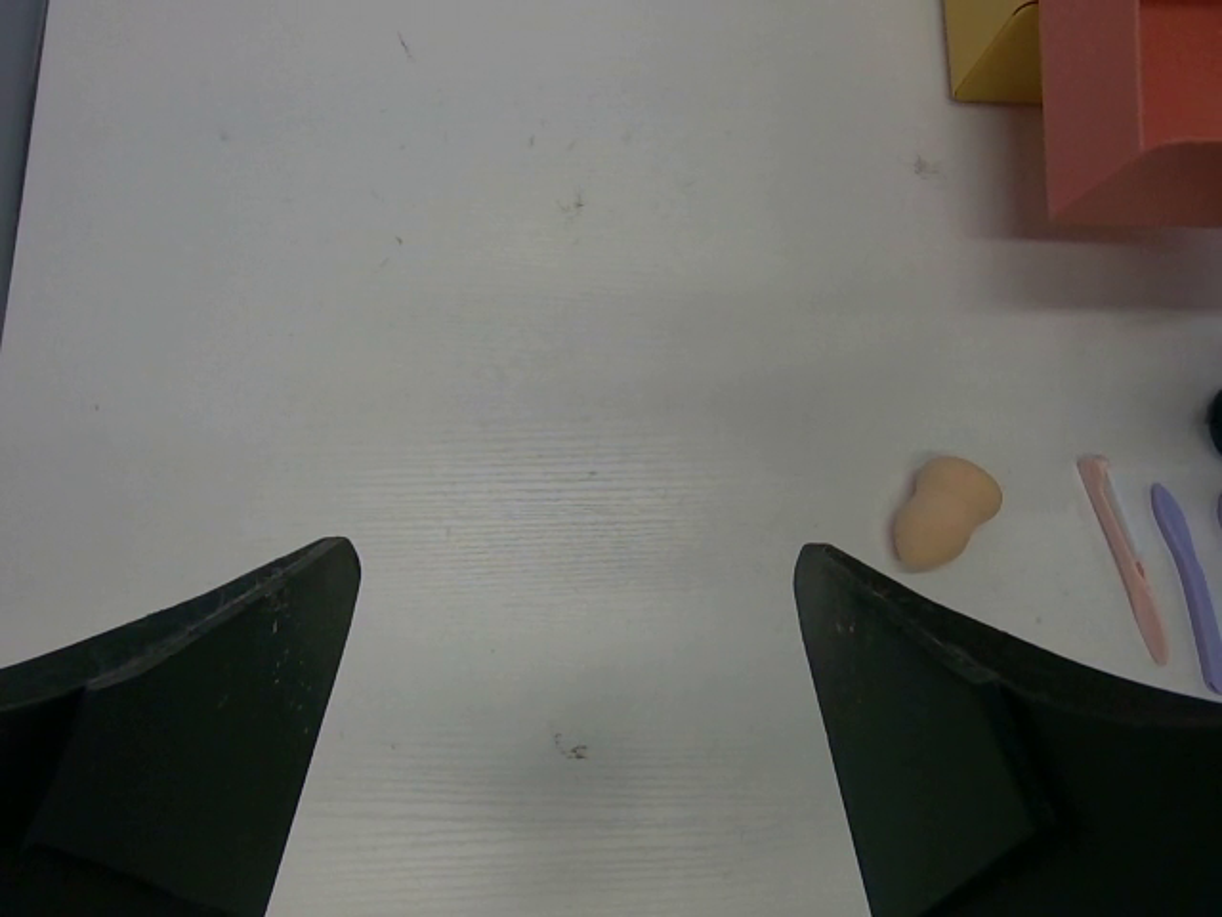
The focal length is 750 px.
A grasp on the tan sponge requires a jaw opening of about 1.4 in.
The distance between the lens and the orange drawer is 10.9 in.
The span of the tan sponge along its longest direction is 2.3 in.
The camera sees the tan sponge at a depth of 13.3 in.
